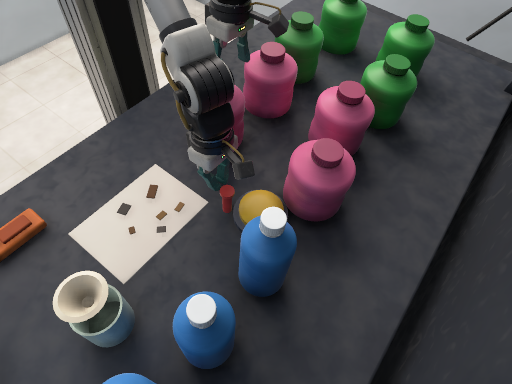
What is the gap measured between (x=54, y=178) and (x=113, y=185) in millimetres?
112

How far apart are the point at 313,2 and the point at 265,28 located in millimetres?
221

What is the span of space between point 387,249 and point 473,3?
1496mm

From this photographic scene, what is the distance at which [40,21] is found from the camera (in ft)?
6.722

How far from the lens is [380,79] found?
70.6 centimetres

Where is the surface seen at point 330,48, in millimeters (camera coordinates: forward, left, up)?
(917, -197, 379)

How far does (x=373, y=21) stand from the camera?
104.0cm

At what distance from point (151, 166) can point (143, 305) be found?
0.272 metres

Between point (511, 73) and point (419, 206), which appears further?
point (511, 73)

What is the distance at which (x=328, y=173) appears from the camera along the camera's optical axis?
21.85 inches

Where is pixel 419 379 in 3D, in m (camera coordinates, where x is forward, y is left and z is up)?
(0.439, -0.207, -0.237)

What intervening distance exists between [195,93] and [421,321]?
50.3 cm

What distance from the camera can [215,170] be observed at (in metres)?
0.689

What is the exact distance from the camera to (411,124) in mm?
800

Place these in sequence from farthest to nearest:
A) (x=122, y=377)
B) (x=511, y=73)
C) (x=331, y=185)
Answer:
(x=511, y=73), (x=331, y=185), (x=122, y=377)

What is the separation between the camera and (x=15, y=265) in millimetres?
556

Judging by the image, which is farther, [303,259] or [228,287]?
[303,259]

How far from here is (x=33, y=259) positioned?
563 millimetres

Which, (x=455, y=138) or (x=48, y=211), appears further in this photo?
(x=455, y=138)

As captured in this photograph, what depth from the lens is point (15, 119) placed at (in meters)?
1.786

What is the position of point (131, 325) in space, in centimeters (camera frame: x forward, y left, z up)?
(50.6, 18.1, -19.4)

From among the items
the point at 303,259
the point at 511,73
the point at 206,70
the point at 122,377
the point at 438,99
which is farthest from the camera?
the point at 511,73

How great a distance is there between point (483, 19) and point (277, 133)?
4.608ft
